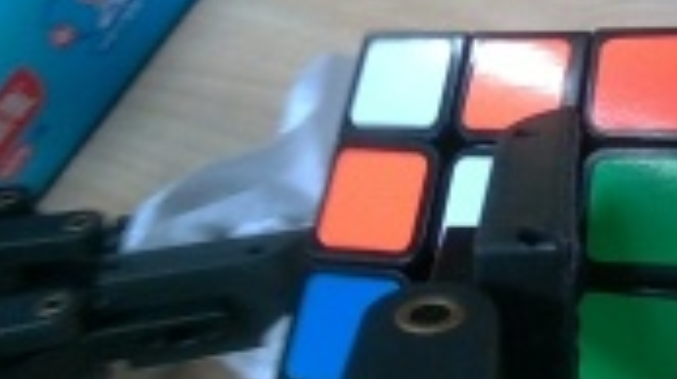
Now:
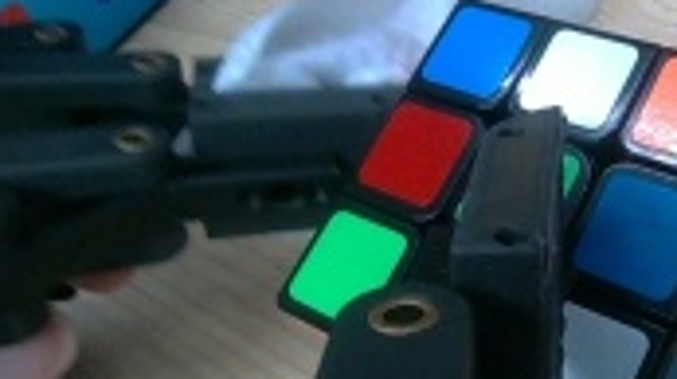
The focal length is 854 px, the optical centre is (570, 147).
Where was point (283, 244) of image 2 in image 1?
hidden
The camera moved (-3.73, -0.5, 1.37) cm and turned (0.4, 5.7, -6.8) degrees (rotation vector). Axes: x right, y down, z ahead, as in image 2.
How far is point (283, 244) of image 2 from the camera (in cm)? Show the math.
Same point in image 1: hidden, so can't triangulate
Depth ≈ 19.6 cm
